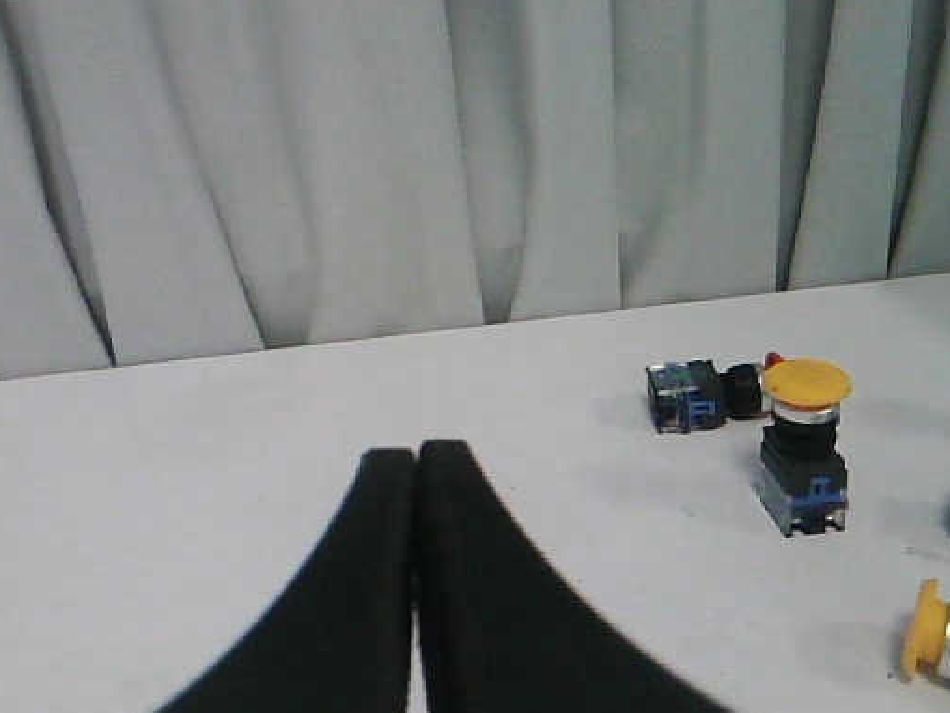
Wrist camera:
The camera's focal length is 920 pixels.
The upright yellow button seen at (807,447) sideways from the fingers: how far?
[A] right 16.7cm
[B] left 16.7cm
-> [A]
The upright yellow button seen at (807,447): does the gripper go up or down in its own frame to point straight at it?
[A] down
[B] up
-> [A]
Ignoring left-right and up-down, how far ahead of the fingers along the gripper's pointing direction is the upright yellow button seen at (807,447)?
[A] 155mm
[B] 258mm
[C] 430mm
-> [B]
